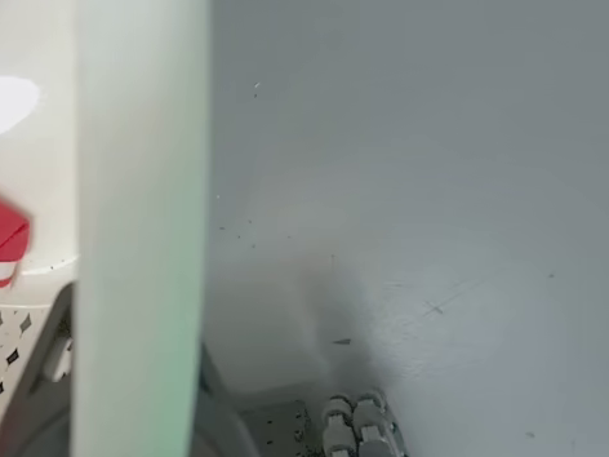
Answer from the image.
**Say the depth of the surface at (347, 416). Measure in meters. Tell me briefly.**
Estimated at 0.43 m.

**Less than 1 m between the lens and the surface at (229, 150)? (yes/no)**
Yes

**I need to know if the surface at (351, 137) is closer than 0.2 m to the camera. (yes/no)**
No

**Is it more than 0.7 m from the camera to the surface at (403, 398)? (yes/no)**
No

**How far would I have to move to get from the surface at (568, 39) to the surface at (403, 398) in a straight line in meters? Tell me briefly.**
Roughly 0.26 m in a straight line.

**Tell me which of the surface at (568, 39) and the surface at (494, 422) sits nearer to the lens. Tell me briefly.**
The surface at (568, 39) is closer.

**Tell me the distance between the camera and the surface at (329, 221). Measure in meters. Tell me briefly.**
Somewhere near 0.48 m.

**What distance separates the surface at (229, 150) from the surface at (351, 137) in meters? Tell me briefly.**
Somewhere around 0.08 m.

